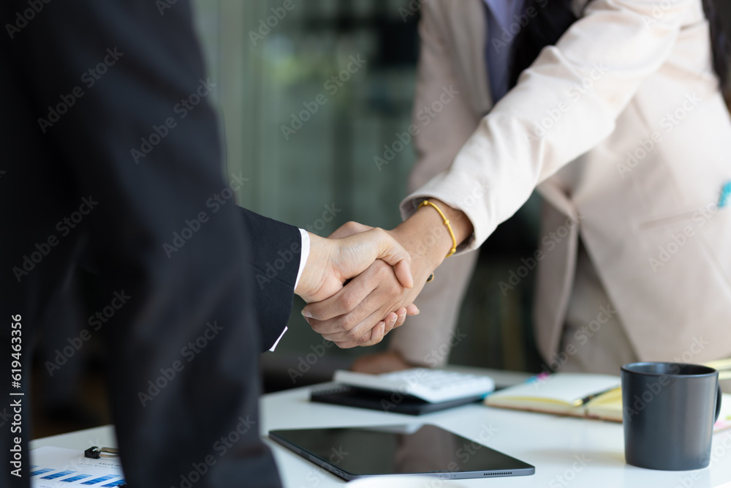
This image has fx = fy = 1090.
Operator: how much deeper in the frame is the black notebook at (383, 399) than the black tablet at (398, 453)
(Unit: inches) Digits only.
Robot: 9.4
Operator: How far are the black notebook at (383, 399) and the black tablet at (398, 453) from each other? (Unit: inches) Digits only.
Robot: 9.5
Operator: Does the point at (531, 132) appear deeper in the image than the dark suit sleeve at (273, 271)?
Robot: Yes.
